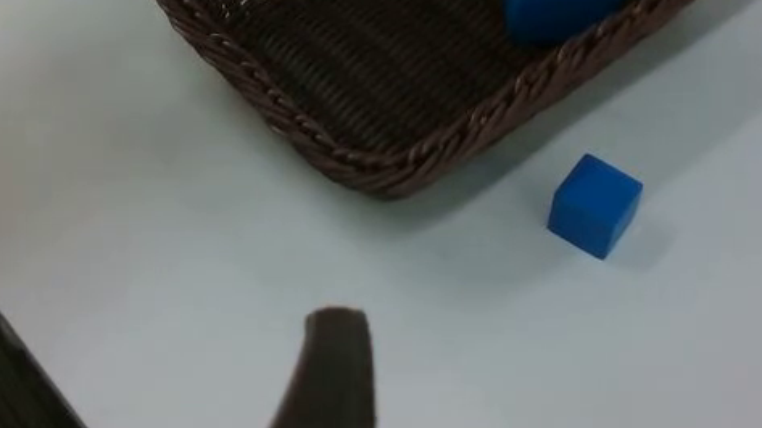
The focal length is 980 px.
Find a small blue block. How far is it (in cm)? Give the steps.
Pixel: (596, 198)
Edge pixels: (572, 244), (614, 168)
Span in the image = √((614 - 572)² + (244 - 168)²) = 87 px
True span ≈ 4.0 cm
Distance from the camera = focal length · true span / span in the image = 980 · 4.0 / 87 = 45.1 cm
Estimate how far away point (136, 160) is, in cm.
50.2
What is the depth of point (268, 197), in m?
0.48
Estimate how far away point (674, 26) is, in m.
0.54
